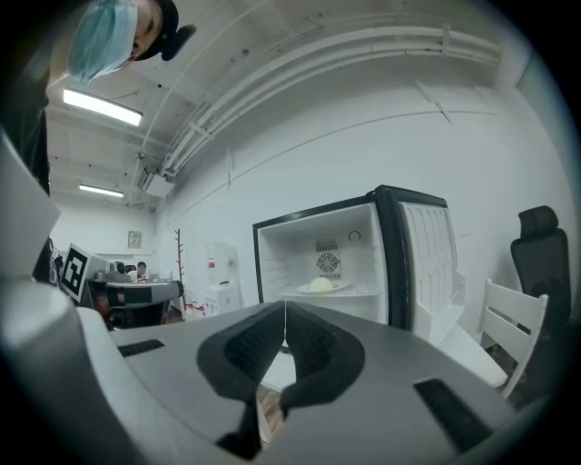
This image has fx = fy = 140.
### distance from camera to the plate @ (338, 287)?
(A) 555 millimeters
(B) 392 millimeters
B

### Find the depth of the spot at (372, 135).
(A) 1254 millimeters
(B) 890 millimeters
B

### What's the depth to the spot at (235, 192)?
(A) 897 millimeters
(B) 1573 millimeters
B

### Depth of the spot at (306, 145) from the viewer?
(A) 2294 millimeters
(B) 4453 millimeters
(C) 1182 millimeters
C

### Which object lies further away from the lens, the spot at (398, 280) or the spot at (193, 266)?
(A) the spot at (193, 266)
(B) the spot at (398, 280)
A

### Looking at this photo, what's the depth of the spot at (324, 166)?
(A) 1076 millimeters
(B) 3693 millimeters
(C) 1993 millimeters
A

